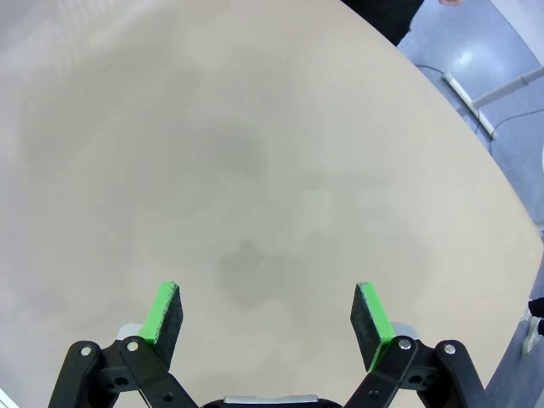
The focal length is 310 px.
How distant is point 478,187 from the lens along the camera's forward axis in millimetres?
335

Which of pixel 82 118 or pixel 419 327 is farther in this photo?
pixel 419 327

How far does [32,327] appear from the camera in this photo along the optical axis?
20.7 cm

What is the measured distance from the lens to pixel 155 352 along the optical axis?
0.09 m

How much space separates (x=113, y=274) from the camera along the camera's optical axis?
9.19 inches

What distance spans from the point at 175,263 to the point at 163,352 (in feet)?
0.51

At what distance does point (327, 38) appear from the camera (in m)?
0.31

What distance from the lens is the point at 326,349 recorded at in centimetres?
26.8

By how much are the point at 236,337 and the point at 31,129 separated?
0.29 m

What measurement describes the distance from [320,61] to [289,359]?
306mm

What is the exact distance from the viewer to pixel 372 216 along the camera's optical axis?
0.961ft

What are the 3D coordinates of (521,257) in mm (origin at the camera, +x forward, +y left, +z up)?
(354, -380, -72)

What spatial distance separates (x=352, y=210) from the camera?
288 millimetres

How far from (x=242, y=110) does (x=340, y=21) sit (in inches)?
7.20

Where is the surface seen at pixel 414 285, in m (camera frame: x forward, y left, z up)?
(0.297, -0.151, -0.079)

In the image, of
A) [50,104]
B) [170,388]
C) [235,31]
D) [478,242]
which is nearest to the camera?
[170,388]

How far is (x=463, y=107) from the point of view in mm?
1511

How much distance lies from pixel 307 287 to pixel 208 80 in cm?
21.7

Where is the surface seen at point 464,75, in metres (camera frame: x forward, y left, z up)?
(1.558, -1.230, 0.874)

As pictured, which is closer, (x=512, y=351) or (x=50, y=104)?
(x=50, y=104)

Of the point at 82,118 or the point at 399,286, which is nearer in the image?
the point at 82,118

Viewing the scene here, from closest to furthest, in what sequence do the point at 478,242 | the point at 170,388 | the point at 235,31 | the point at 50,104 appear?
the point at 170,388 → the point at 50,104 → the point at 235,31 → the point at 478,242

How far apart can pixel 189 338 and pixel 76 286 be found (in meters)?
0.11
